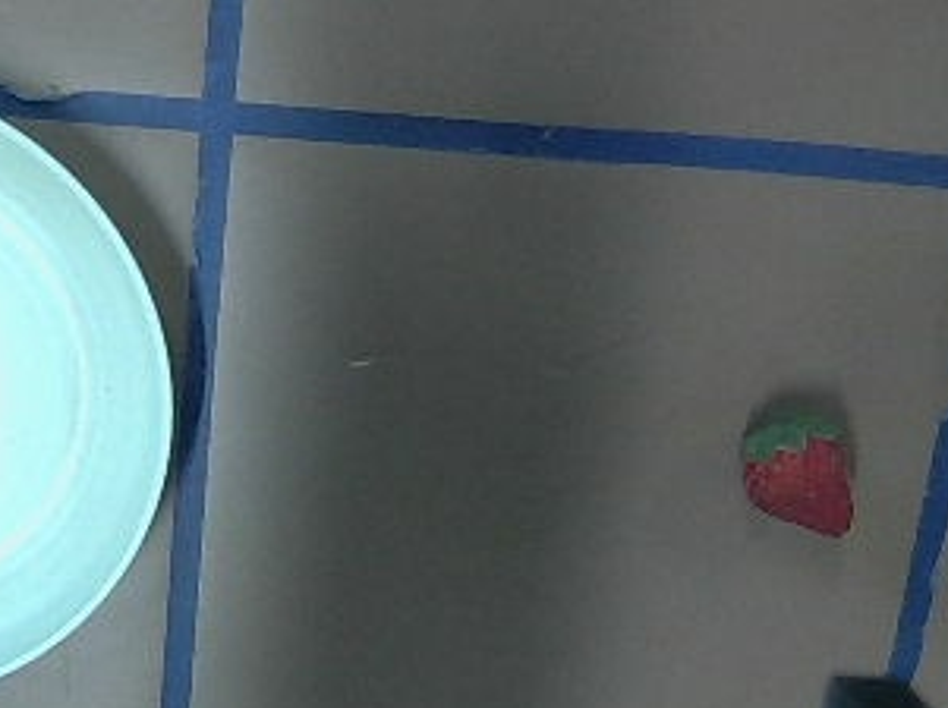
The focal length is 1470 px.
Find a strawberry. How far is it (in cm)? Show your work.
Pixel: (798, 467)
Endpoints: (798, 416), (798, 523)
Size in pixels = 523 - 416 = 107 px
Actual size ≈ 3.2 cm
Depth = focal length * actual size / size in pixels = 1470 * 3.2 / 107 = 44.0 cm
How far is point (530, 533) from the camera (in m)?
0.474
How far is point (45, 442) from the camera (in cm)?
46.1
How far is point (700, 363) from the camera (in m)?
0.459
